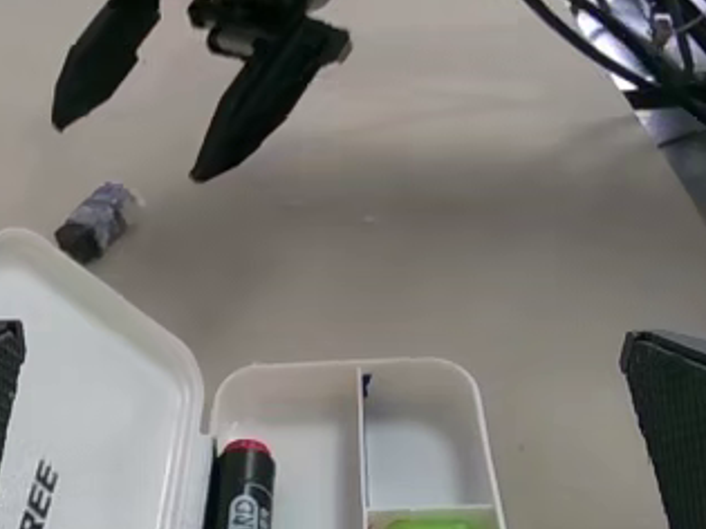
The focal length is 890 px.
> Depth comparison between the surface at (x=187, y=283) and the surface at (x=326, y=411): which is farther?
the surface at (x=187, y=283)
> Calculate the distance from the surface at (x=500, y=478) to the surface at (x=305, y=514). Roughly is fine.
0.06 m
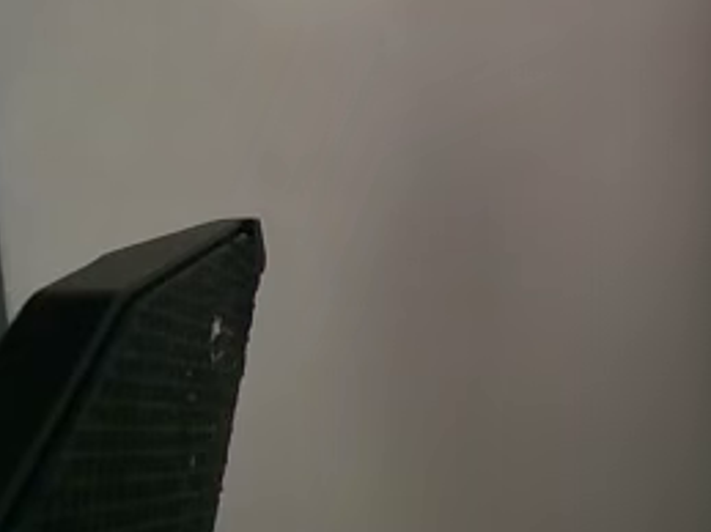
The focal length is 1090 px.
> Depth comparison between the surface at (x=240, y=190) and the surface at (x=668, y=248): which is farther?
the surface at (x=240, y=190)
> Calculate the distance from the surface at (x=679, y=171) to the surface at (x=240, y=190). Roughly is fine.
0.07 m
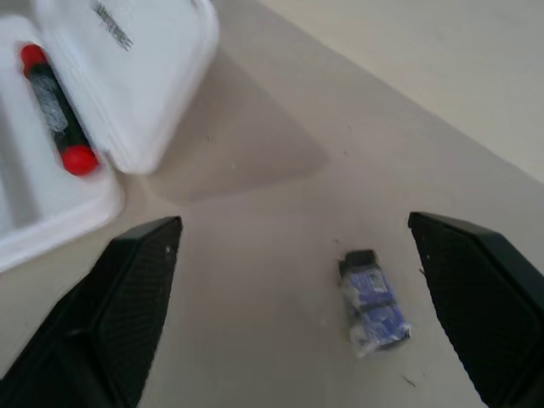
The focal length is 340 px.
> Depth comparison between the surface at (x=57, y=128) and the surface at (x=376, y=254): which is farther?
the surface at (x=57, y=128)
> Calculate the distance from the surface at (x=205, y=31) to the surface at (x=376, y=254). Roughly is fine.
0.12 m
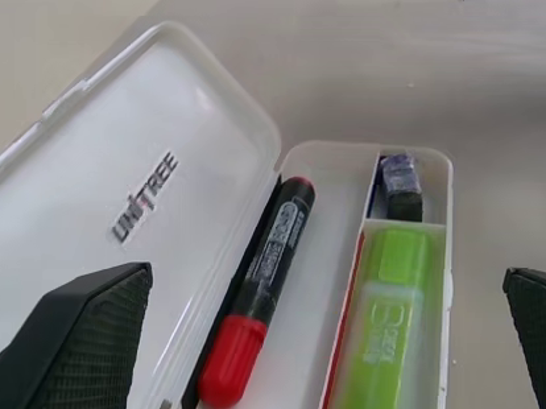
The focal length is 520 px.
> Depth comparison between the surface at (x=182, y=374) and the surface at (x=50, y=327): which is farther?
the surface at (x=182, y=374)
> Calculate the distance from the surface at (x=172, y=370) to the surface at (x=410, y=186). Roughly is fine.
0.14 m
